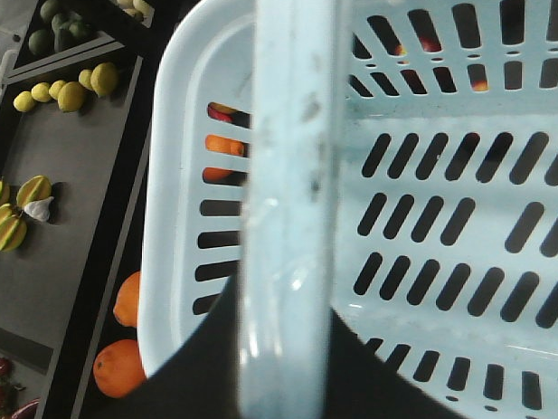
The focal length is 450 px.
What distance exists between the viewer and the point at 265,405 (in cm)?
6.7

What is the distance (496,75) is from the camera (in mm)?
233

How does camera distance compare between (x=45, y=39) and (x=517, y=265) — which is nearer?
(x=517, y=265)

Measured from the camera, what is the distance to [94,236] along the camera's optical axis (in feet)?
2.894

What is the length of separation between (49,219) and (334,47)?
1226mm

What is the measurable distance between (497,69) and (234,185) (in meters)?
0.152

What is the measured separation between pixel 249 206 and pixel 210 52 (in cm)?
15.7

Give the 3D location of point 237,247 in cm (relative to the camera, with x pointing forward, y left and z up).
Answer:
(26.4, 2.4, -2.2)

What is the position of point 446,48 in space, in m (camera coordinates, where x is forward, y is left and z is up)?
(0.215, -0.080, 0.077)

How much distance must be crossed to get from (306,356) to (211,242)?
0.190m

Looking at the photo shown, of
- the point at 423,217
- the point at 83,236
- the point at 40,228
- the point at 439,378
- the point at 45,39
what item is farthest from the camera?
the point at 45,39

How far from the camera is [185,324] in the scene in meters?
0.227

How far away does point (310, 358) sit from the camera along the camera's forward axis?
6.9 centimetres

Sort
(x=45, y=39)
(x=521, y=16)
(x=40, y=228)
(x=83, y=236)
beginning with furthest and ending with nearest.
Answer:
(x=45, y=39) → (x=40, y=228) → (x=83, y=236) → (x=521, y=16)

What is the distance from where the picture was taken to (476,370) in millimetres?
255

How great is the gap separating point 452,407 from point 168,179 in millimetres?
186

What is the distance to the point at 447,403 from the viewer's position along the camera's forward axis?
0.795 ft

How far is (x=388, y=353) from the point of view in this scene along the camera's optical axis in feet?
0.928

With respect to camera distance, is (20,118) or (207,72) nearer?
(207,72)

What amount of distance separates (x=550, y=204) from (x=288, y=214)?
0.243 m

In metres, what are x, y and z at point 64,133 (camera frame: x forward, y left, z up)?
(1.227, 0.593, 0.211)

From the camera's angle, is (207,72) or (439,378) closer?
(207,72)

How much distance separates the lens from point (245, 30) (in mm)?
203
